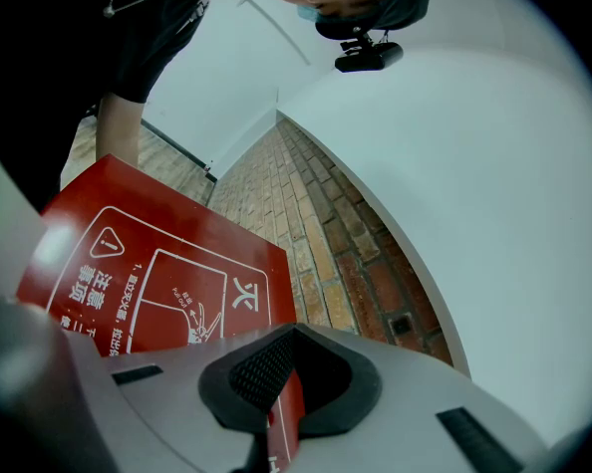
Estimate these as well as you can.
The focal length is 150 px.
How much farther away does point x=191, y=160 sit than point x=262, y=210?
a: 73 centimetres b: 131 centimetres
b

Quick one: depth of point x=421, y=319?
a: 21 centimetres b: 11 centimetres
a

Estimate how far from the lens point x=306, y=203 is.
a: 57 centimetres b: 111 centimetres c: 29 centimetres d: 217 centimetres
a

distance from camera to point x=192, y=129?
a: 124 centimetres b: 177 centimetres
b

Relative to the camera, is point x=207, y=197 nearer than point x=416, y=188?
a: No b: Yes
a

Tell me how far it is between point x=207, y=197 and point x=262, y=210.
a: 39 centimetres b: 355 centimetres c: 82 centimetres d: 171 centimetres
d

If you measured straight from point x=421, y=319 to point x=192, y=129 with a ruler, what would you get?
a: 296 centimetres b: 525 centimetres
a

